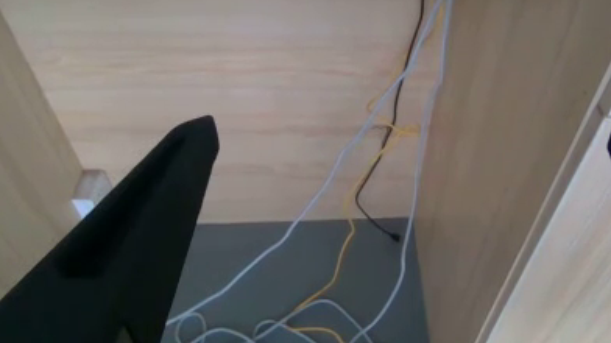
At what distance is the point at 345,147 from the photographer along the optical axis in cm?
112.3

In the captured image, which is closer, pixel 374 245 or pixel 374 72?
pixel 374 72

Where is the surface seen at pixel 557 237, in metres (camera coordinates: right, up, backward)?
(0.262, -0.070, -0.514)

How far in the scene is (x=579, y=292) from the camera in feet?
1.968

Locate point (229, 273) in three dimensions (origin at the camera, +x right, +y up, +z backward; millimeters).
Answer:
(-168, -238, -1261)

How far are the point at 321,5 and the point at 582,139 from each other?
0.556 m

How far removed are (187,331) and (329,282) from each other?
0.322 m

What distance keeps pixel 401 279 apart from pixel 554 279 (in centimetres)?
64.4

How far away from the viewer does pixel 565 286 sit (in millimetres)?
590

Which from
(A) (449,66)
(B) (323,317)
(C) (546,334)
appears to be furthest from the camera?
(B) (323,317)

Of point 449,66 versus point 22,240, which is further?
point 22,240

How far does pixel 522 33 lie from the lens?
541 mm

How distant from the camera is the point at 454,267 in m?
0.882

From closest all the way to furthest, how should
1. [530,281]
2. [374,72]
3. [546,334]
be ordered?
[530,281] < [546,334] < [374,72]

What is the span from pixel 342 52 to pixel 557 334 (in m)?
0.580

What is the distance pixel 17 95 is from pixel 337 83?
1.811ft

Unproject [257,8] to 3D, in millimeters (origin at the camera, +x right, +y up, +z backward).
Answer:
(-76, 272, -884)

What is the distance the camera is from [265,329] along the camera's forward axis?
3.846 ft

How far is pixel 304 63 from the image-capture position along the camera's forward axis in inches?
37.88

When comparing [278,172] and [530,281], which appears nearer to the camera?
[530,281]

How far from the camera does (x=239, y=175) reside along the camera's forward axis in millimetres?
1209

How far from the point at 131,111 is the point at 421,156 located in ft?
1.968

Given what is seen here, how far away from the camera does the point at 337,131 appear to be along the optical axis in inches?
43.01
